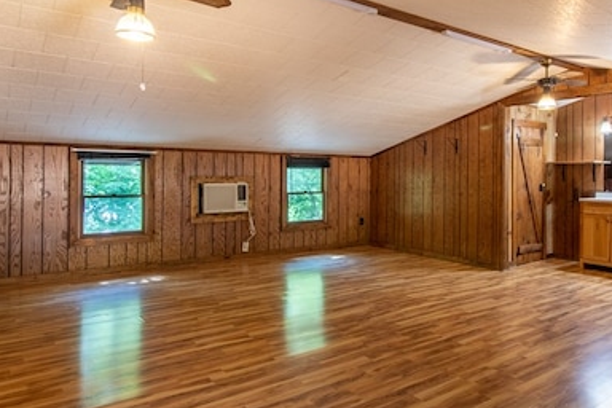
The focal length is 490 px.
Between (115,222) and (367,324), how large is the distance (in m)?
3.93

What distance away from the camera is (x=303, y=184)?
25.8 ft

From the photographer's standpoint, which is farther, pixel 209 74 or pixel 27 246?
pixel 27 246

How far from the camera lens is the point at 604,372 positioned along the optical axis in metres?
2.83

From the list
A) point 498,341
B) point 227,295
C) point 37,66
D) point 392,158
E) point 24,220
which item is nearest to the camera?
point 498,341

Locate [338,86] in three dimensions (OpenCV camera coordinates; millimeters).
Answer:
(352, -1201, 4945)

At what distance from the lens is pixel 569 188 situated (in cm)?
668

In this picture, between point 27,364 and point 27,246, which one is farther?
point 27,246

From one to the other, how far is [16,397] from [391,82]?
12.9 feet

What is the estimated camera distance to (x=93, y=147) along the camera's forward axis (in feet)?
20.4

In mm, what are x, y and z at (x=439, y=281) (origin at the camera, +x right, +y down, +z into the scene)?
(1525, 870, 5454)

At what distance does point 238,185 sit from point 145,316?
301 cm

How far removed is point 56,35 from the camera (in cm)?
370

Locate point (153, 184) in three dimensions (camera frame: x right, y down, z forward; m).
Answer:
(-1.90, -0.28, 6.64)

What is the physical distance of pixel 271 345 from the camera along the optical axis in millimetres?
3570

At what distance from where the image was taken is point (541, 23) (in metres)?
2.96

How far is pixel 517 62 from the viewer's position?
4.70 meters

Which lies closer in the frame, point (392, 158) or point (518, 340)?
point (518, 340)

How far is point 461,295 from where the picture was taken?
477 centimetres

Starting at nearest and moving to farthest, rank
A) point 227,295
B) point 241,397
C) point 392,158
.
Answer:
point 241,397
point 227,295
point 392,158

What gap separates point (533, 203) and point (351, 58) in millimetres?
3756

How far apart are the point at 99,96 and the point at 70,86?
0.28 m

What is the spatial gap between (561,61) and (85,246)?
575 cm
